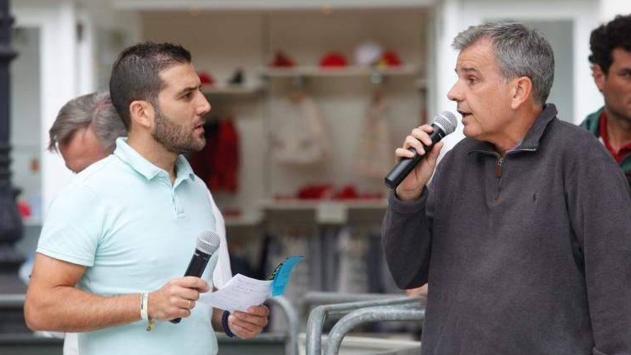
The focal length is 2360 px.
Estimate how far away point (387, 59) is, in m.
21.674
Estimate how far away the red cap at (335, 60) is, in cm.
2174.8
